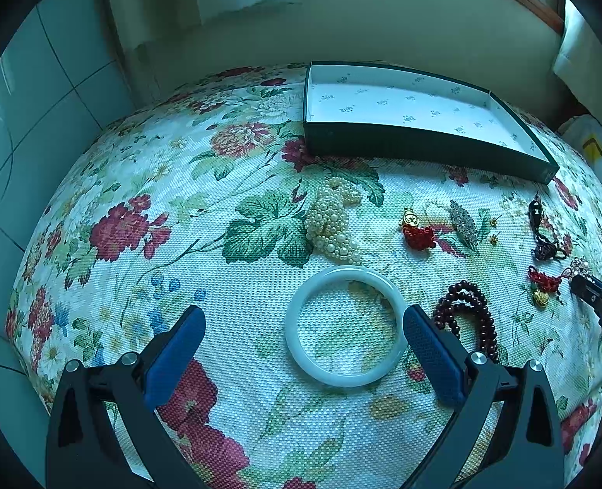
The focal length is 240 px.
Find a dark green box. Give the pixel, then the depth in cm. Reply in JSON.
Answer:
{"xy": [421, 141], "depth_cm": 17.6}

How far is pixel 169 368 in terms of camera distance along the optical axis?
74 mm

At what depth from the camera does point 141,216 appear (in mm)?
184

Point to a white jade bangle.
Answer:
(345, 325)

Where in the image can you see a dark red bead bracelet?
(468, 317)

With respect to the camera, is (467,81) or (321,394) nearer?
(321,394)

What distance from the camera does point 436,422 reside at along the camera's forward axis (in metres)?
0.090

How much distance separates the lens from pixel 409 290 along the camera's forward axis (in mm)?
135

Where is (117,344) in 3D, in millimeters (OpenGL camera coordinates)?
(-133, -73, -123)

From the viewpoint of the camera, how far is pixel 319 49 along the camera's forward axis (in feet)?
1.388

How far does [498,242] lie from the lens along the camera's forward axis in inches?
5.76

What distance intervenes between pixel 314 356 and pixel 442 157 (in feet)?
0.672

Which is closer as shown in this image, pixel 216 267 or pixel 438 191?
pixel 216 267

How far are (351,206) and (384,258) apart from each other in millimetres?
47

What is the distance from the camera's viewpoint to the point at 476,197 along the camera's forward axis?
0.172 meters

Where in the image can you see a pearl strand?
[334,221]

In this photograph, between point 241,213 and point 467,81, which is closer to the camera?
point 241,213

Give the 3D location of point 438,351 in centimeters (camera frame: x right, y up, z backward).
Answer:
(5.2, -4.1, -7.3)

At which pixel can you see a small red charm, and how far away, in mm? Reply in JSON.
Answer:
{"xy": [417, 231], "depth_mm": 143}

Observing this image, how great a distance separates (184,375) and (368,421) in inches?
4.26

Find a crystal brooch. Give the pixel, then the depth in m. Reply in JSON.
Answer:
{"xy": [463, 223], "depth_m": 0.149}

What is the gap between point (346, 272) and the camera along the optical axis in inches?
5.54

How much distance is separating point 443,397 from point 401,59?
65.7 cm
